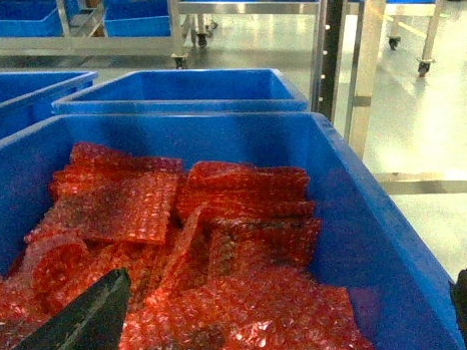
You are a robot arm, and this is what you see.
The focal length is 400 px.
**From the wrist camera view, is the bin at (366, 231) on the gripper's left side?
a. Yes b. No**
b

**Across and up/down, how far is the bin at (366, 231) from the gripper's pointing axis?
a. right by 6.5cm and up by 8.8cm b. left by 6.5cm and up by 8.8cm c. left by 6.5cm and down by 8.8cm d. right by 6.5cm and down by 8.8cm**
d

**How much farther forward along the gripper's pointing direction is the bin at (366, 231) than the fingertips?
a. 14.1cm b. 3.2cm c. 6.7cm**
a

